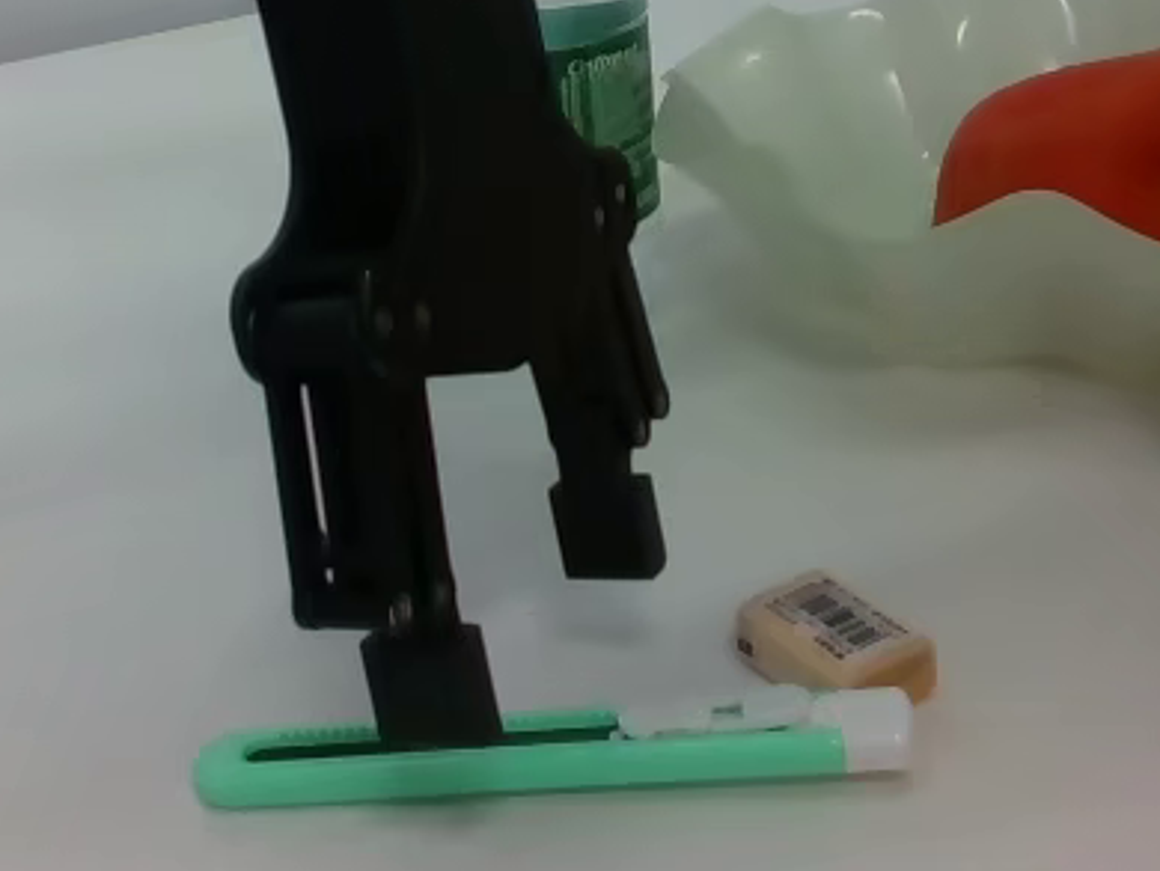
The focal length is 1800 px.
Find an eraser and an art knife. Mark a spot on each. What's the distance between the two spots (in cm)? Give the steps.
Eraser: at (834, 631), depth ~ 33.6 cm
Art knife: at (545, 753), depth ~ 32.0 cm
Difference across the image ~ 5.7 cm
Depth difference = 33.6 - 32.0 = 1.6 cm
Total distance = sqrt(difference across the image**2 + depth difference**2) = sqrt(5.7**2 + 1.6**2) = 5.9 cm
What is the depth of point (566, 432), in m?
0.333
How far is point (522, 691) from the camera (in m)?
0.349
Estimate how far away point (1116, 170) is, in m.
0.438
